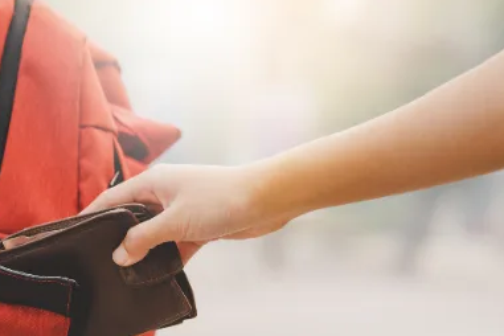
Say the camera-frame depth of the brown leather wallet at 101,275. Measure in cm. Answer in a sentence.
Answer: From where the picture was taken, the brown leather wallet at 101,275 is about 118.0 cm away.
